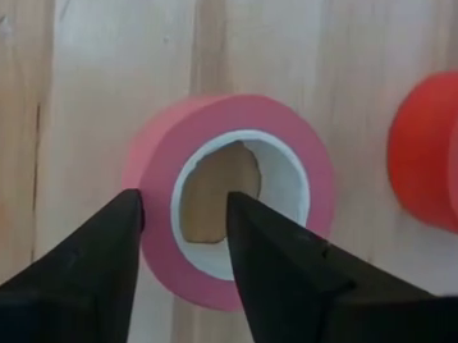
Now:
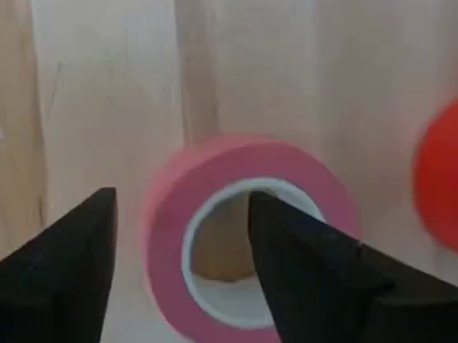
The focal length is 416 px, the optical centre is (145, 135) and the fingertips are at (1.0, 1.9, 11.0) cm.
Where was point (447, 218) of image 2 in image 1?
[417, 184]
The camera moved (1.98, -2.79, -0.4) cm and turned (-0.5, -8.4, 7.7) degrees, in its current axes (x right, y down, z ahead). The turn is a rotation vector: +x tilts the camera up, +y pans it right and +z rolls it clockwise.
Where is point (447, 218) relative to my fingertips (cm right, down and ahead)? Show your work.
Match in image 1: (417, 184)
Lens distortion: small
Without the rotation = (417, 184) rotated by (0.5, 8.4, -7.7) degrees = (518, 140)
Parallax in y = 140 - 218 = -78 px
Pixels from centre = 140 - 135 = 5 px
Depth = (focal length * move down - pixels from centre * move ahead) / parallax = (416 * (-2.79) - 5 * (-0.4)) / (-78) = (-1160.64 - (-2)) / (-78) = -1158.64 / (-78) = 14.9 cm
Right of the camera ~ 11.0 cm
Down from the camera ~ 3.0 cm
Offset = (right, down, depth) - fingertips = (11.0, 3.0, 14.9) - (1.0, 1.9, 11.0) = (10.0, 1.1, 3.9) cm
Between the fingers? no
